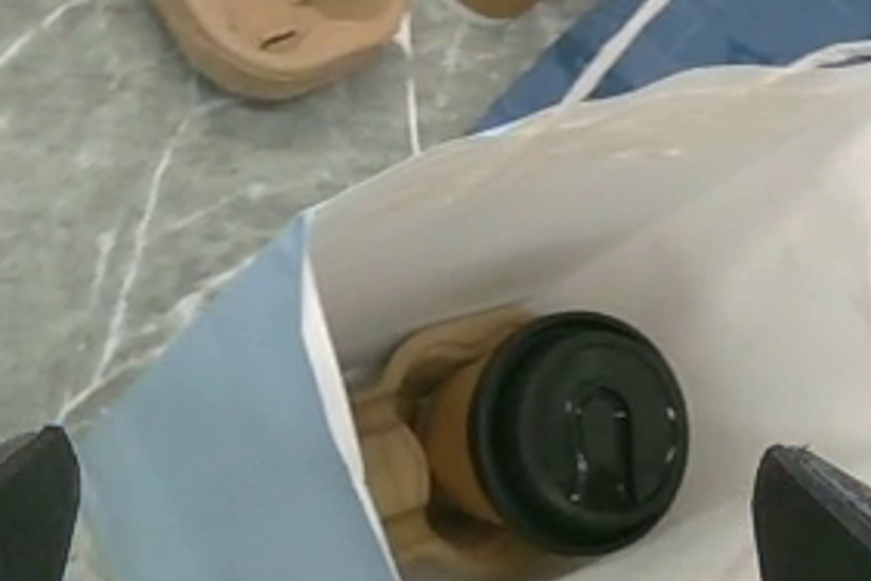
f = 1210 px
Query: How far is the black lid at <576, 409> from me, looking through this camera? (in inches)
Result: about 16.9 in
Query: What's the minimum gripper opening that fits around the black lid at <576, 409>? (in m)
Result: about 0.081 m
